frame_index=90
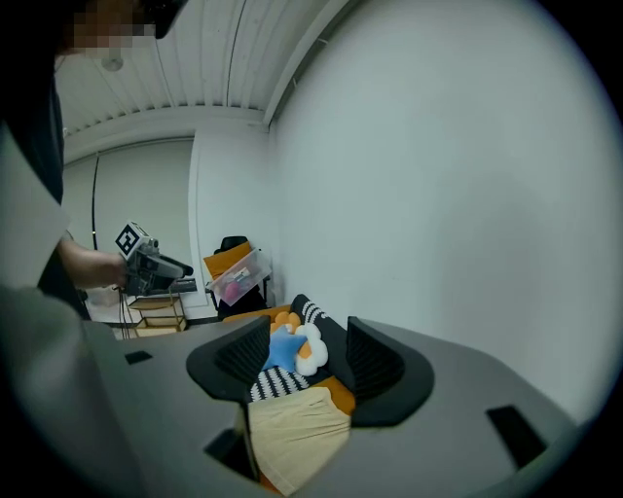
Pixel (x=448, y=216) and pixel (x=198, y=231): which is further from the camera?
pixel (x=198, y=231)
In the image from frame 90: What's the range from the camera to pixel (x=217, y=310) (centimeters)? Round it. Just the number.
130
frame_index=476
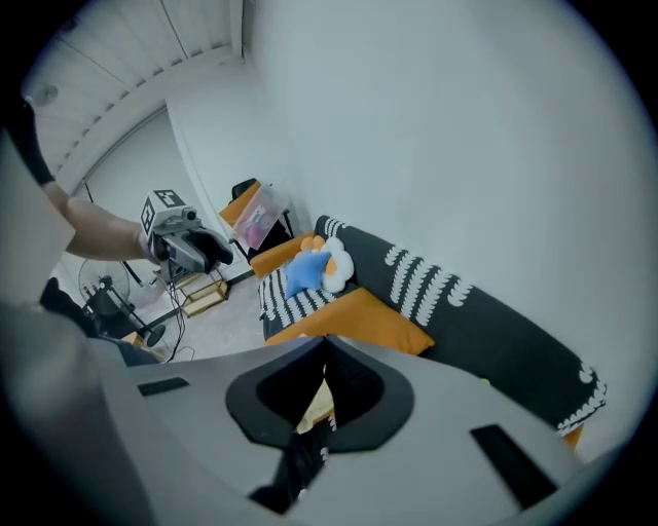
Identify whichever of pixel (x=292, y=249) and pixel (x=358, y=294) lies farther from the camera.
pixel (x=292, y=249)
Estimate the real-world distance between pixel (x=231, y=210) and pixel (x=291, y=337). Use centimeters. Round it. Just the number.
144
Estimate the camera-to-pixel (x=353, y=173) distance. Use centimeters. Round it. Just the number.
63
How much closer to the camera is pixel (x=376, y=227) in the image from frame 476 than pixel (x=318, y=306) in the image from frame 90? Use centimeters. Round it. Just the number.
34
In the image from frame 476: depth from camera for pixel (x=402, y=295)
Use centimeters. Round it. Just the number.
53
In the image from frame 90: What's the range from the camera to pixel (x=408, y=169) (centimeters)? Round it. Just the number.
39
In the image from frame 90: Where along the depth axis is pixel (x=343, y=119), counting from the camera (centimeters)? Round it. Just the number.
62
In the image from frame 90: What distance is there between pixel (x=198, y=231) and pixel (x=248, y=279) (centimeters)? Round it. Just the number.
92
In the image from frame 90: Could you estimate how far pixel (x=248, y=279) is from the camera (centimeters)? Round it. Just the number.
136
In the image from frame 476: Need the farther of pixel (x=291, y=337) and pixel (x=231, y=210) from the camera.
pixel (x=231, y=210)
